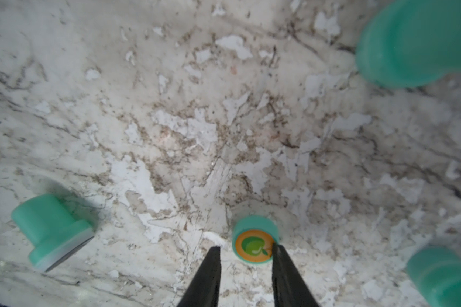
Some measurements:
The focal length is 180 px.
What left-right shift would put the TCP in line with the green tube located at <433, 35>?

47 mm to the right

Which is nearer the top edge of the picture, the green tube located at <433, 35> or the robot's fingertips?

the green tube located at <433, 35>

